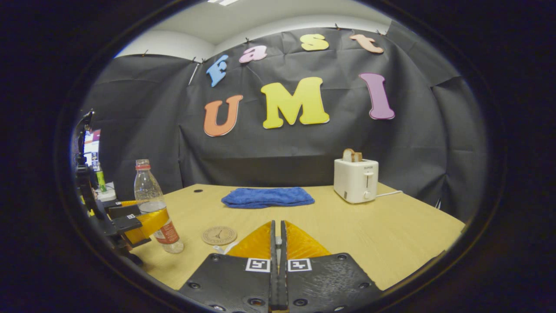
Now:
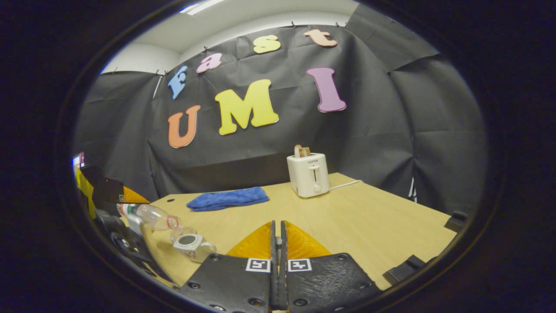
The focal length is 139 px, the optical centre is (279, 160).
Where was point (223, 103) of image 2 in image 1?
[270, 96]
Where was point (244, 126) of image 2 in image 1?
[291, 122]
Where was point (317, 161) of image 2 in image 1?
[371, 168]
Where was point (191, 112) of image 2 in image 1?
[232, 102]
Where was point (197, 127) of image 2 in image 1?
[238, 117]
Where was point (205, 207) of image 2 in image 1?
[243, 204]
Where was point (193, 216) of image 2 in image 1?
[229, 213]
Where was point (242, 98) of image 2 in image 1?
[291, 93]
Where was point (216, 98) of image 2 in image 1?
[262, 90]
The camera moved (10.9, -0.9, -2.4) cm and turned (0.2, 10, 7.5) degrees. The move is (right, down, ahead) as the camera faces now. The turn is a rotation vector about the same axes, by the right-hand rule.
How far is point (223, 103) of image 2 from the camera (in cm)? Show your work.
In image 1: (270, 96)
Lens distortion: too large to triangulate
Depth by eye ≈ 75.1 cm
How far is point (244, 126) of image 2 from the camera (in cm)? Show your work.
In image 1: (291, 122)
Lens distortion: too large to triangulate
Depth by eye ≈ 74.3 cm
